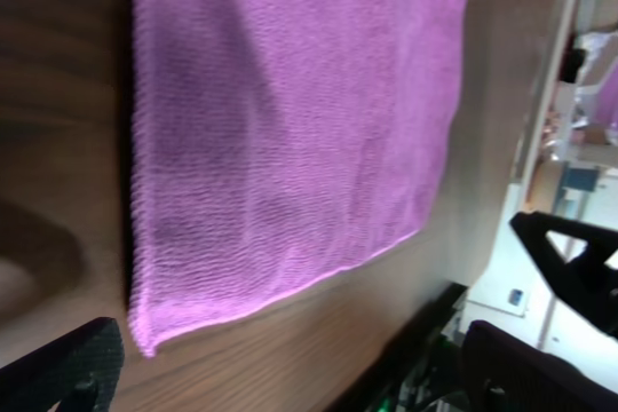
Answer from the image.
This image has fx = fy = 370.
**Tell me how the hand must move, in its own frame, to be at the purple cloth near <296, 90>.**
right by 0.5 cm / up by 4.7 cm / forward by 9.2 cm

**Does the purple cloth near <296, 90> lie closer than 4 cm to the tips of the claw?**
no

